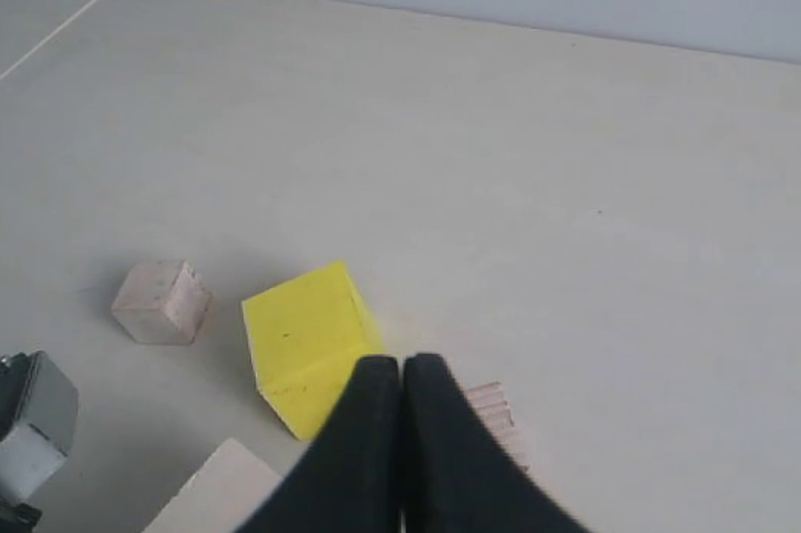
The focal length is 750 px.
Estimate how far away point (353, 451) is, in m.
0.086
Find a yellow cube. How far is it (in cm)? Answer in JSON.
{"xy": [310, 323], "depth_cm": 39.4}
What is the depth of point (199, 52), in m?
0.749
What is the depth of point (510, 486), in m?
0.079
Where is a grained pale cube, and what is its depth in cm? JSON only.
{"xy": [164, 299], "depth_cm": 47.2}
